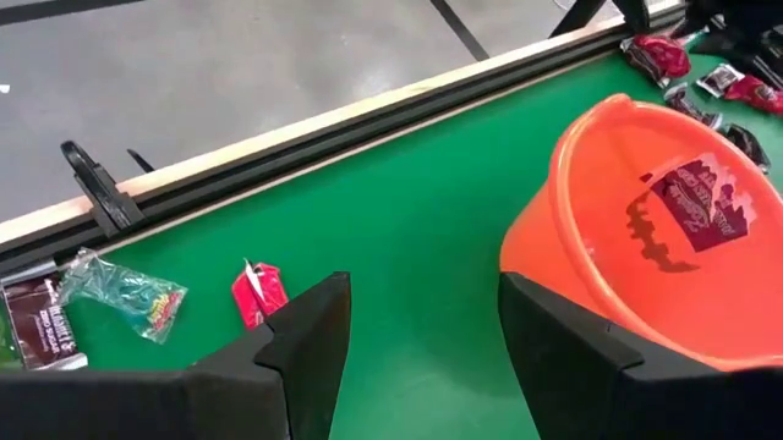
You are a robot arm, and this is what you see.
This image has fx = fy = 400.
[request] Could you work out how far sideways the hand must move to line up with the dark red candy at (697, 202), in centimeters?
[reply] right 20.5
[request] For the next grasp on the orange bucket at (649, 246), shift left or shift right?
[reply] right
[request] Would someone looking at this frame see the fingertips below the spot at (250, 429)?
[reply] nope
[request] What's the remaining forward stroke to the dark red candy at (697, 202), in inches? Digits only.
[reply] 6.8
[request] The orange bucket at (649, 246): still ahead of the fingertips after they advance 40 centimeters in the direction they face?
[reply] nope
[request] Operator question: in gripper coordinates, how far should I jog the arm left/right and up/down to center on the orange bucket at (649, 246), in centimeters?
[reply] right 19.3, down 6.9
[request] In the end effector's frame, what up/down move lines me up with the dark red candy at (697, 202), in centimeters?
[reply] down 2.6
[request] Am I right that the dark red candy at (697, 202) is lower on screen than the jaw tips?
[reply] nope
